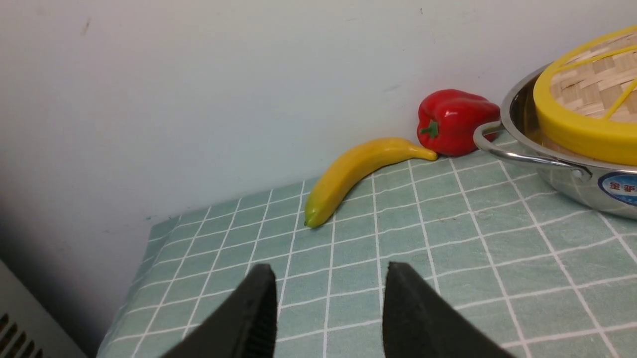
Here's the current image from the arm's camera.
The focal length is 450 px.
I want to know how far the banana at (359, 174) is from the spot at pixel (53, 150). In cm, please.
38.8

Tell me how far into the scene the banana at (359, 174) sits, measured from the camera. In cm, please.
53.6

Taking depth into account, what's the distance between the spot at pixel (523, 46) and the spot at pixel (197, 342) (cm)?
52.6

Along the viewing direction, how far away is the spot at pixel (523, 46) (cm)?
50.5

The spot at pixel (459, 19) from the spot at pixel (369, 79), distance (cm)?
11.5

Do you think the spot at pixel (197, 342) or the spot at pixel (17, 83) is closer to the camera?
spot at pixel (197, 342)

